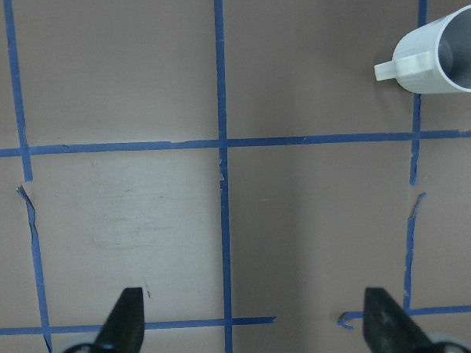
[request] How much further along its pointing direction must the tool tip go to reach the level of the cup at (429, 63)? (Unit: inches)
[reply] 7.9 in.
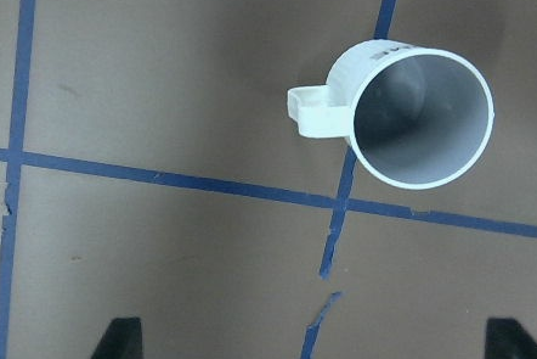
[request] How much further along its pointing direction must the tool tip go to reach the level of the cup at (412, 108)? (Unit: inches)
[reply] 10.3 in.
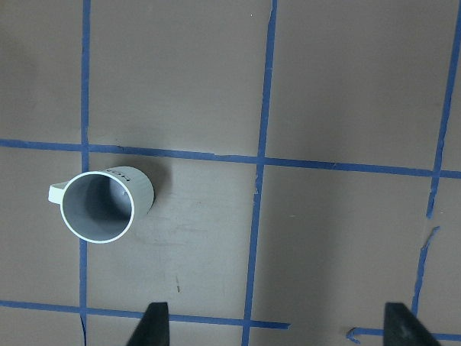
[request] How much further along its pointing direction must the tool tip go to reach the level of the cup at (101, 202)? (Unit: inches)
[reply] 12.6 in.
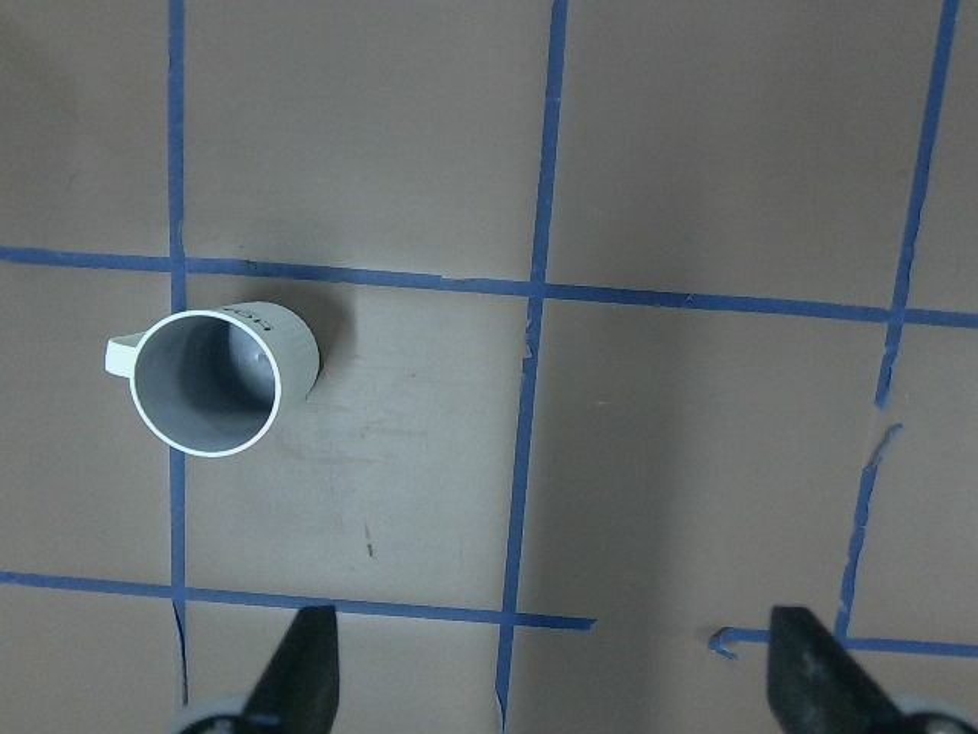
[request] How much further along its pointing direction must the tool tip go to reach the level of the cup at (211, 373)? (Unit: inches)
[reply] 12.4 in.
